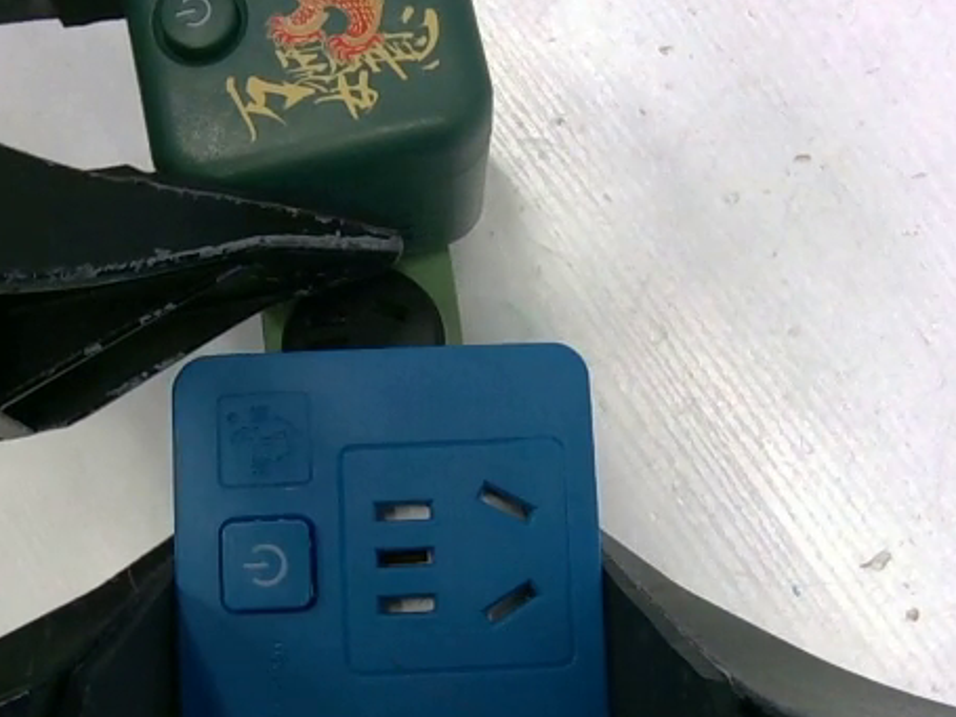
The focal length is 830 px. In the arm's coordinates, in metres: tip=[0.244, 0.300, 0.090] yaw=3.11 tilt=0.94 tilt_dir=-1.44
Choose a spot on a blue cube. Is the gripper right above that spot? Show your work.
Blue cube: pixel (391, 556)
Going straight down, the gripper lands at: (393, 541)
Error right in the image ≈ 0.008 m
Error up in the image ≈ 0.000 m
Image right, in the arm's axes = (cos(yaw), sin(yaw)) = (cos(3.11), sin(3.11)) = (-1.000, 0.032)
Image up, in the arm's axes = (-sin(yaw), cos(yaw)) = (-0.032, -1.000)
Move = error right × image right + error up × image up = 0.008 × (-1.000, 0.032) + 0.000 × (-0.032, -1.000) = (-0.008, 0.000) m
New position = tip + move = (0.244, 0.300) + (-0.008, 0.000) = (0.236, 0.300) m
Length of the move = √((-0.008)² + 0.000²) = 0.008 m
Lined up (within 0.02 m)? 0.008 < 0.02, so yes
